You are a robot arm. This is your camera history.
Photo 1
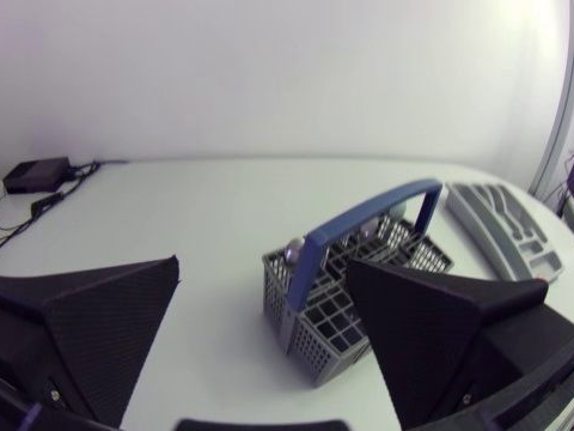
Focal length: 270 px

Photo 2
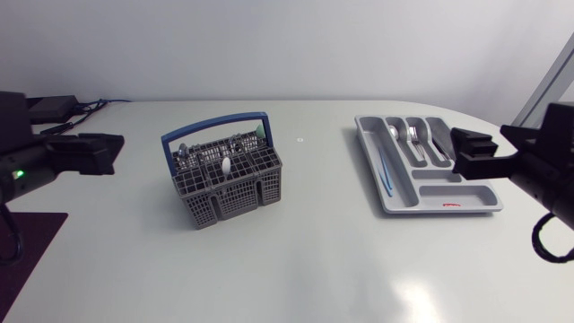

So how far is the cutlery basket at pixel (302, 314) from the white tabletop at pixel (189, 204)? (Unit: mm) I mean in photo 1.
I'd say 402 mm.
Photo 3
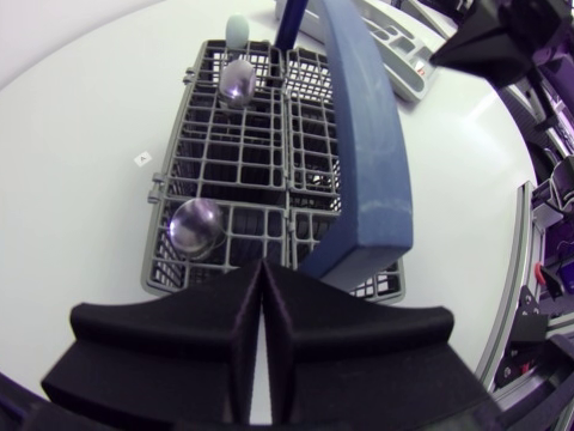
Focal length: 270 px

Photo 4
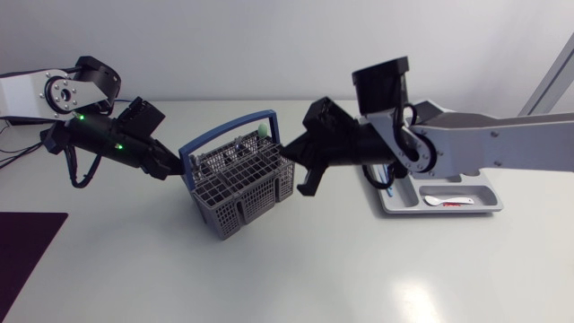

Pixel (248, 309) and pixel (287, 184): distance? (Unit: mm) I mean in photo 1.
~348 mm
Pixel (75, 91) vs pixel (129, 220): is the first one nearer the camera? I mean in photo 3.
no
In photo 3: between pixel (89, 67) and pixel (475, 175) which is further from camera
That's pixel (475, 175).
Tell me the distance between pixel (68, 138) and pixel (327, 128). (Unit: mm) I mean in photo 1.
approx 781 mm
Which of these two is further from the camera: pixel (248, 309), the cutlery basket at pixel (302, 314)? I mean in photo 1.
Pixel (248, 309) is farther.
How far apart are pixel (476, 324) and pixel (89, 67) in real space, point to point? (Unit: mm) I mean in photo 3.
It comes to 706 mm.
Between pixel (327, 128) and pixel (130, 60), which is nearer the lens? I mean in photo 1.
Pixel (130, 60), I think.
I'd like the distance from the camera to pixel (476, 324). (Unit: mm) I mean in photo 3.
Maybe 292 mm.
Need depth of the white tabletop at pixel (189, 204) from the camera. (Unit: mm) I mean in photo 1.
Depth: 563 mm.
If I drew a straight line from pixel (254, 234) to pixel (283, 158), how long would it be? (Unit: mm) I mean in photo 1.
Around 318 mm.
